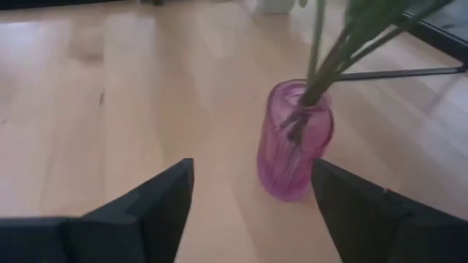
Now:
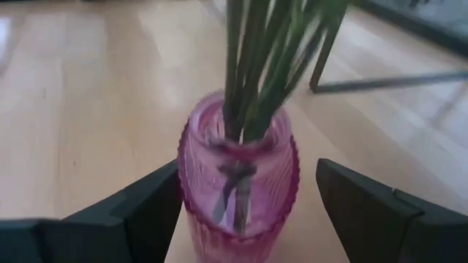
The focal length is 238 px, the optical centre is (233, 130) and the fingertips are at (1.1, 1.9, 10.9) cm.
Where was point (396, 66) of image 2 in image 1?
[395, 61]
